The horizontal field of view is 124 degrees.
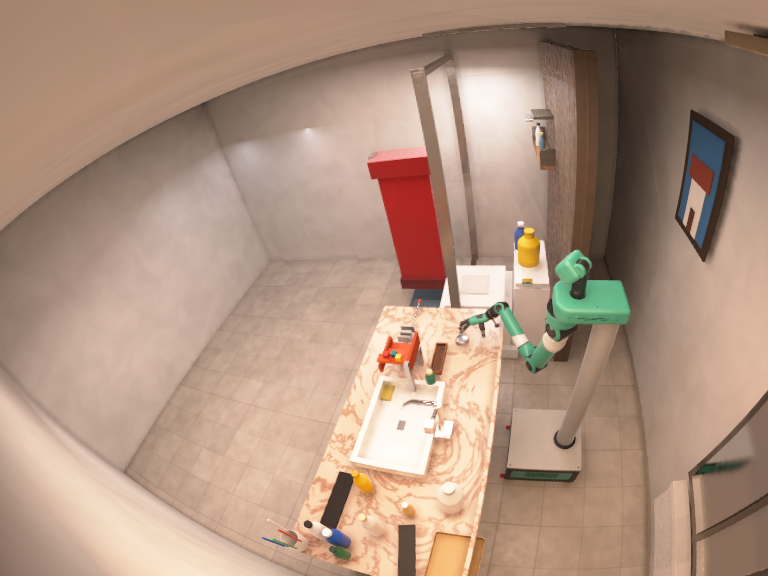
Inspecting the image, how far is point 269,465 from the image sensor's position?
265.6 centimetres

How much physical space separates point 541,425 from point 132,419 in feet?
12.769

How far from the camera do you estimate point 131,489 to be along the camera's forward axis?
5.051 feet

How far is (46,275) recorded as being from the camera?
2.125 metres

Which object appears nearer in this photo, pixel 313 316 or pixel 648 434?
pixel 648 434

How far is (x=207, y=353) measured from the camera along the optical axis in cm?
395.7

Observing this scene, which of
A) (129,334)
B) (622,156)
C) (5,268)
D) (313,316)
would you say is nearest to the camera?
(5,268)

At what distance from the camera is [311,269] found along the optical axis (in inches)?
191.29

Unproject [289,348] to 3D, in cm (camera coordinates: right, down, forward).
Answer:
(-102.9, 65.9, 373.2)

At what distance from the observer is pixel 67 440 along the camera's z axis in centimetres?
139.6

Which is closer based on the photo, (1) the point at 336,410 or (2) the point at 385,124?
(1) the point at 336,410

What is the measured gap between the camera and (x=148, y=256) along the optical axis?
3.254m

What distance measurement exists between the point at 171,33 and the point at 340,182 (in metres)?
4.160

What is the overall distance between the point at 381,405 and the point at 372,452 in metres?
0.289

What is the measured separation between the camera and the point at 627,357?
2.627m

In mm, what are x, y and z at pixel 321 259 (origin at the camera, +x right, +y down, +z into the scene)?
(-893, -407, 5003)

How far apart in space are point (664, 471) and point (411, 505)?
5.605 feet

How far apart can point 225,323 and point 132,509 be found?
372.3 cm

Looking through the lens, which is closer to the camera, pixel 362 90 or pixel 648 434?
pixel 648 434

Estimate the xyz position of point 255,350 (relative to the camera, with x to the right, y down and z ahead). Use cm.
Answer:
(-146.5, 71.2, 382.1)

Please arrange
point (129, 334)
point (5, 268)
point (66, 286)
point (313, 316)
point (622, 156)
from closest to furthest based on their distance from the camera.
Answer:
point (5, 268) < point (66, 286) < point (622, 156) < point (129, 334) < point (313, 316)

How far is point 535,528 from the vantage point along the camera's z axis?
6.021 ft

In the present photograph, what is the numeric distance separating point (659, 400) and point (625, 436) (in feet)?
1.422
